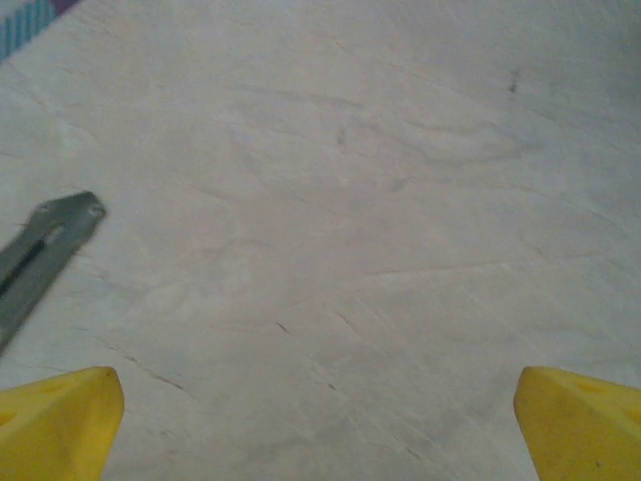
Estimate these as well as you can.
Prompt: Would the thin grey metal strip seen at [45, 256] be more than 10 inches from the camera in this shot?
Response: No

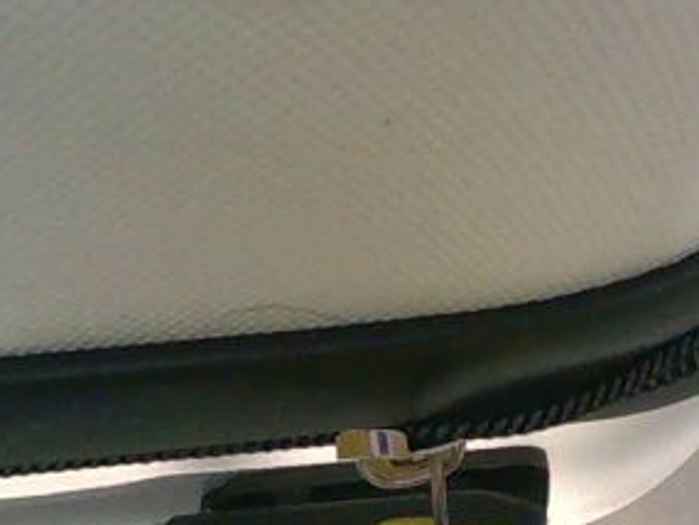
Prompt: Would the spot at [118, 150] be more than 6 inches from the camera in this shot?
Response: No

